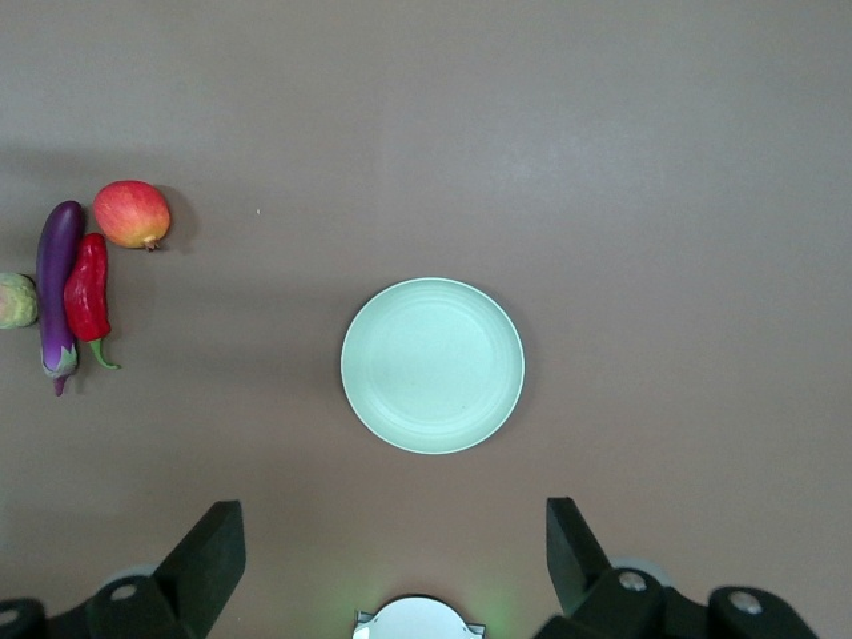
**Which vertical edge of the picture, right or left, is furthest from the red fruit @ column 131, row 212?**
right

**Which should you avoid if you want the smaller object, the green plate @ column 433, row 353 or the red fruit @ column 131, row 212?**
the green plate

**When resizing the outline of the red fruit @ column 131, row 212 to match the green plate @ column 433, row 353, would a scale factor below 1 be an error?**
yes

